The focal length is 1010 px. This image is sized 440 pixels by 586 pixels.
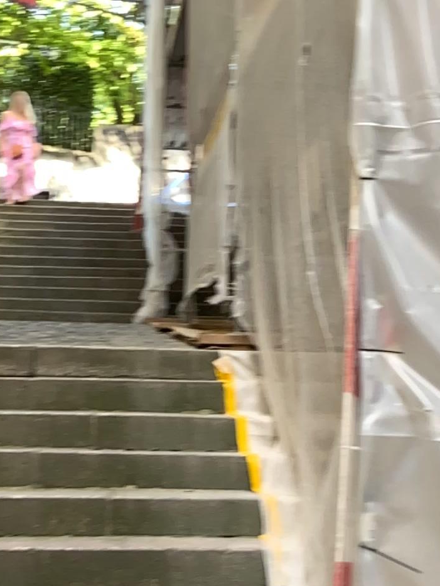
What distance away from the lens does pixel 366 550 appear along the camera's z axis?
2984 millimetres

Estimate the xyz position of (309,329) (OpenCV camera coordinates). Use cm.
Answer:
(34, 14, 379)

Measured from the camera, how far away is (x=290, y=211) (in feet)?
13.5

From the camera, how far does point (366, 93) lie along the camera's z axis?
125 inches

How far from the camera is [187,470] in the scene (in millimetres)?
4444

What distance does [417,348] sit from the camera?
301 centimetres

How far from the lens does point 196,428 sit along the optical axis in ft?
15.9

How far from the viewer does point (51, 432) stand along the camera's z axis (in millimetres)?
4686

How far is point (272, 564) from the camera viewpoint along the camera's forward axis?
12.2 feet

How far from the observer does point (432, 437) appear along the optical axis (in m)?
2.94
